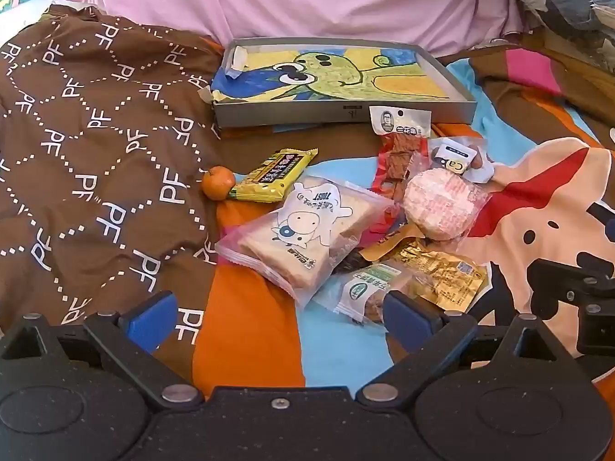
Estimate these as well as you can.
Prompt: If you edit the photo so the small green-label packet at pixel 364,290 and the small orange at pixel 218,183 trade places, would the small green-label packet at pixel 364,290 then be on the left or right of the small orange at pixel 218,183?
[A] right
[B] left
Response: [B]

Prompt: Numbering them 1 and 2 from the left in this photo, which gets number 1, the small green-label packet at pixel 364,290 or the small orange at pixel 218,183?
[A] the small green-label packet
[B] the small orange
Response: [B]

